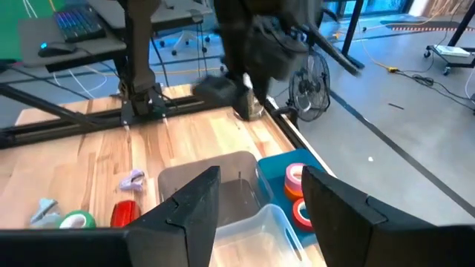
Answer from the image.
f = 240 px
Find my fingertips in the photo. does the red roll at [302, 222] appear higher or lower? lower
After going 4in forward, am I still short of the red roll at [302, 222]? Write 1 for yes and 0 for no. 1
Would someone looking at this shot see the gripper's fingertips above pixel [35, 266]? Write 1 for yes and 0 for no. 1
